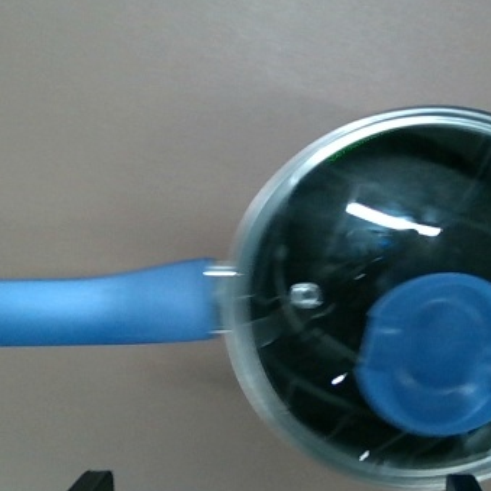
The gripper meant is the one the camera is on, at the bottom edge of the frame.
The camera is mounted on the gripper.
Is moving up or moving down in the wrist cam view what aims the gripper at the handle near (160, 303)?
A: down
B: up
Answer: B
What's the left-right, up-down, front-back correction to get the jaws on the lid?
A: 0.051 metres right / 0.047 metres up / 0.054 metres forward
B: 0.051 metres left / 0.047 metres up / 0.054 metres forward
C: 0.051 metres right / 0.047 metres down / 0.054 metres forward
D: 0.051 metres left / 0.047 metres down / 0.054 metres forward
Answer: A
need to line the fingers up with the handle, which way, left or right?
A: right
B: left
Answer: B
